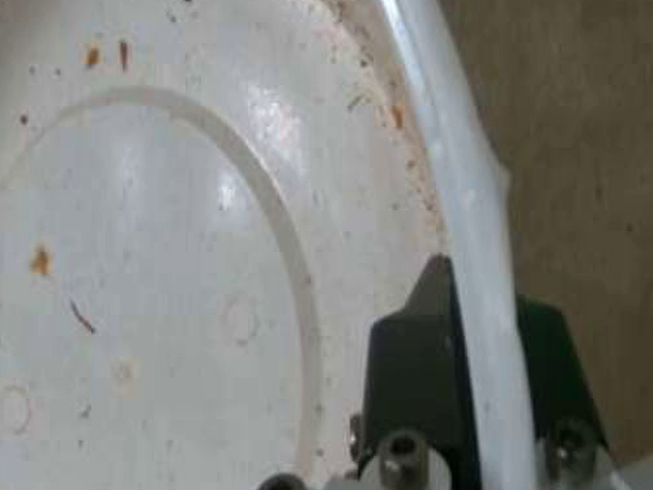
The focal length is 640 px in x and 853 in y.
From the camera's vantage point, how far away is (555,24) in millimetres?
708

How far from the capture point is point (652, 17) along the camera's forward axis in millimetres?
657

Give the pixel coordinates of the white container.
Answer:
(105, 267)

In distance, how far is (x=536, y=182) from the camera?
72.5cm

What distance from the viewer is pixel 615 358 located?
0.690 m

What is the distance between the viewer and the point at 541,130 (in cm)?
72.0

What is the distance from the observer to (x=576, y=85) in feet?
2.293

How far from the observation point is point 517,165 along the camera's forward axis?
735mm
